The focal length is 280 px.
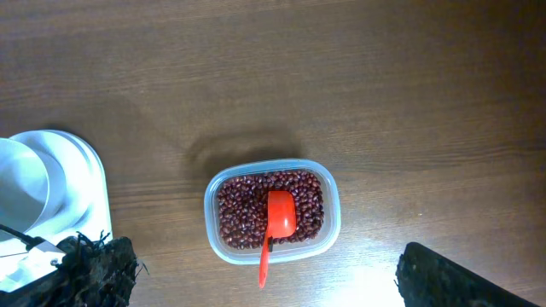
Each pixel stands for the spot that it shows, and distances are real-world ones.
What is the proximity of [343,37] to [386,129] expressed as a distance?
0.515 ft

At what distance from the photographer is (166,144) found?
40.8 cm

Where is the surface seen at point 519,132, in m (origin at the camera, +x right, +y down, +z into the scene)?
(0.380, -0.031, 0.419)

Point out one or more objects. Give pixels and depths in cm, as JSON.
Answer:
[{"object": "red scoop", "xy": [280, 212], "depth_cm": 33.0}, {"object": "beans", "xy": [239, 212], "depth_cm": 35.1}]

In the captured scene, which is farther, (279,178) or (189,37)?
(189,37)

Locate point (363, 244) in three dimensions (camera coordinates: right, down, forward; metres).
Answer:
(0.136, 0.133, 0.402)

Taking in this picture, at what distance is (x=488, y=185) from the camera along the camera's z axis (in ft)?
1.352

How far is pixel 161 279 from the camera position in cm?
39.4

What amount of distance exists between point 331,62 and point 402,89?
116 mm

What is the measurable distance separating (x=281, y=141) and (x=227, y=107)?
9.7 centimetres

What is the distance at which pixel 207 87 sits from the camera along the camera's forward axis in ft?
1.365

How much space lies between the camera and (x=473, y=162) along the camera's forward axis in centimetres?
41.5

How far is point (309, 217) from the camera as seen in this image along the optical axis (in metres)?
0.358

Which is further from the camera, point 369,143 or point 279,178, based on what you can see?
point 369,143

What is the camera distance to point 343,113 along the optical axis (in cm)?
41.7

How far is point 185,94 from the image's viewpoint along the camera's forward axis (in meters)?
0.415

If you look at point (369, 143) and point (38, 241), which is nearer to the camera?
point (38, 241)

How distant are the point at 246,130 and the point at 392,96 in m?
0.228
